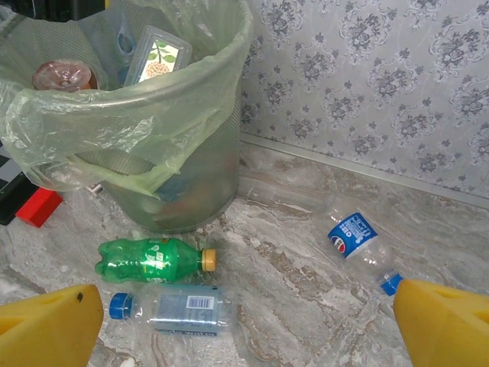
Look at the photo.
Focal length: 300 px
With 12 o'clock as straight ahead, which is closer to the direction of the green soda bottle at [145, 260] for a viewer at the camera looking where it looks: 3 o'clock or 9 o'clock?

9 o'clock

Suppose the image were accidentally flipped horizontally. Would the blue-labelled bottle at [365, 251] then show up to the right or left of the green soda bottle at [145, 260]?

left

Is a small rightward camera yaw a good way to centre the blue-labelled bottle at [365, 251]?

yes

